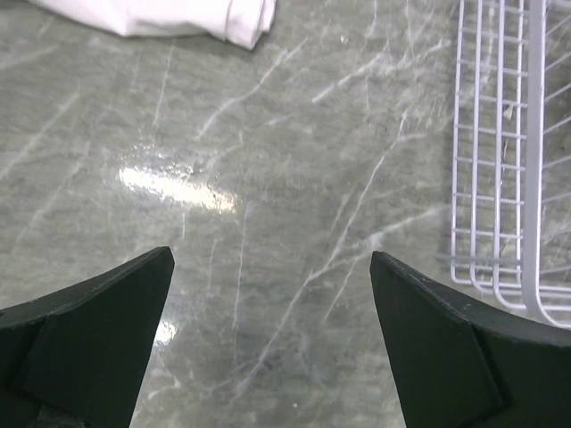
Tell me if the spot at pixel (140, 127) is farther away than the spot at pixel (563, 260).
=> No
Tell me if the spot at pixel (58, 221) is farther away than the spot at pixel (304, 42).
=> No
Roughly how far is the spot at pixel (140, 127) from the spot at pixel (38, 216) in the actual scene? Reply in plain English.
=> About 99 millimetres, straight-line.
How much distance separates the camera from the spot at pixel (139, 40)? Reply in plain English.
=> Roughly 276 millimetres.
